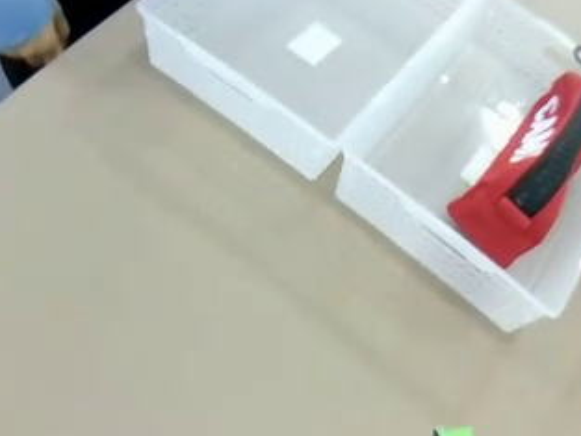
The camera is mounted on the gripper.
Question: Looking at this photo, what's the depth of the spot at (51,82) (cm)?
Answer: 58.9 centimeters.

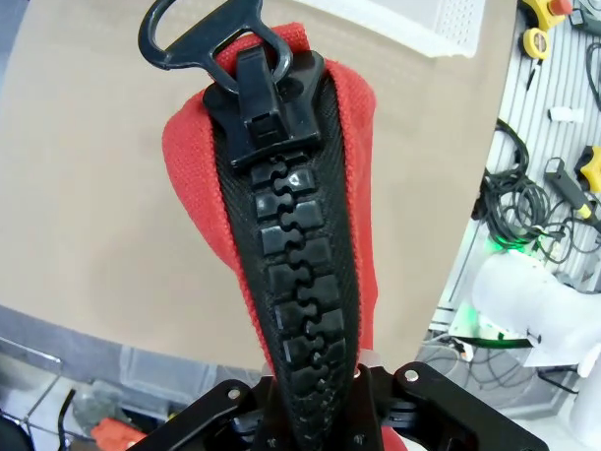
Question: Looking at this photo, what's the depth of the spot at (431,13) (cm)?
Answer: 35.9 centimeters.

